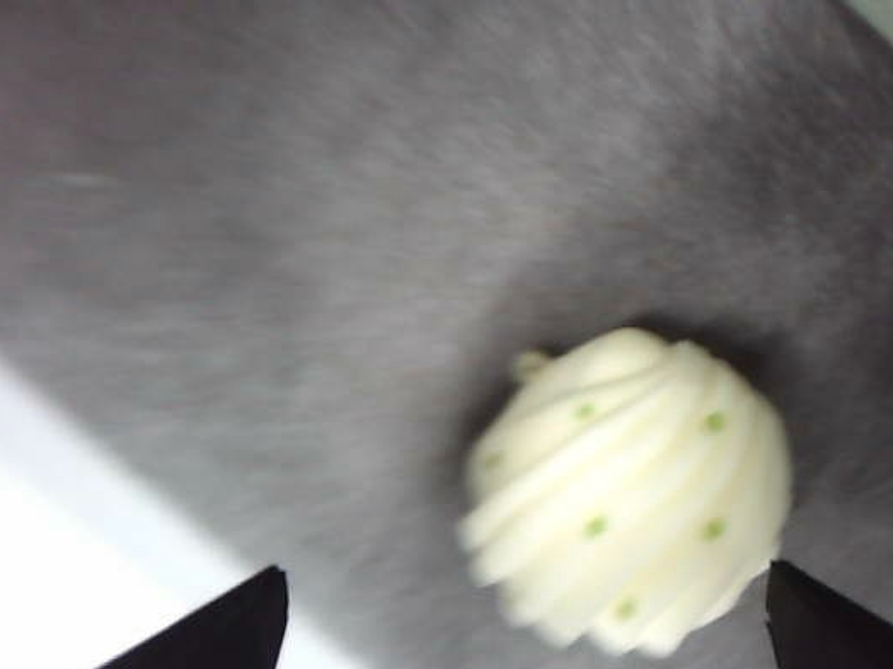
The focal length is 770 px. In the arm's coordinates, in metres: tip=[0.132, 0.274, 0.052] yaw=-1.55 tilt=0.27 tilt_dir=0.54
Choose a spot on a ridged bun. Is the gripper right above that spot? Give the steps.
Ridged bun: at (631, 491)
Spot straight below the gripper: (534, 585)
Error right in the image ≈ 0.015 m
Error up in the image ≈ 0.017 m
Image right, in the arm's axes = (cos(yaw), sin(yaw)) = (cos(-1.55), sin(-1.55)) = (0.021, -1.000)
Image up, in the arm's axes = (-sin(yaw), cos(yaw)) = (1.000, 0.021)
Move = error right · image right + error up · image up = 0.015 · (0.021, -1.000) + 0.017 · (1.000, 0.021) = (0.017, -0.015) m
New position = tip + move = (0.132, 0.274) + (0.017, -0.015) = (0.149, 0.259) m
Distance to move = √(0.017² + (-0.015)²) = 0.023 m
Lined up (within 0.02 m)? 0.023 ≥ 0.02, so no
